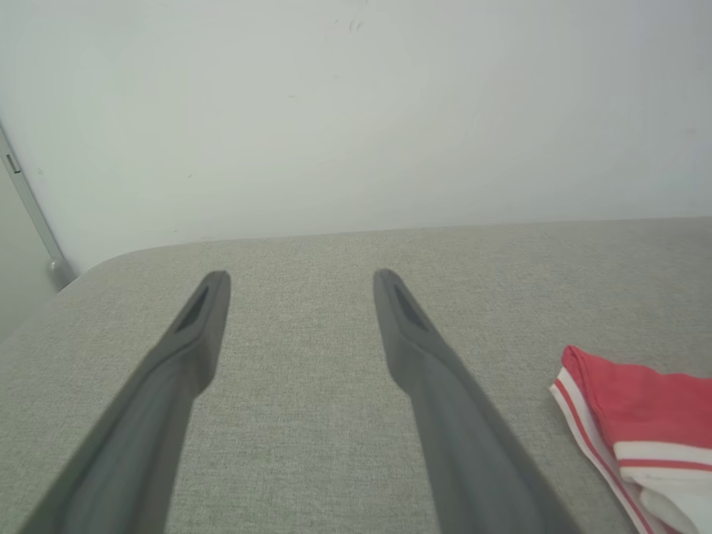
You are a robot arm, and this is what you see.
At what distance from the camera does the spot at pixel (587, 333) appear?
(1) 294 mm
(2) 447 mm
(1)
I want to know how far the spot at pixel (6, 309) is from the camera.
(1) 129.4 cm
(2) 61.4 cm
(2)
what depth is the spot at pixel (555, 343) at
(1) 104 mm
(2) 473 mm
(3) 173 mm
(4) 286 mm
(4)
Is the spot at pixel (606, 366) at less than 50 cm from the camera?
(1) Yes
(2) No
(1)
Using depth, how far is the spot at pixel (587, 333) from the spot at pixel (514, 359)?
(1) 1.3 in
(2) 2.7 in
(2)
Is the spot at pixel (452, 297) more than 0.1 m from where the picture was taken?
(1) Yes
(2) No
(1)
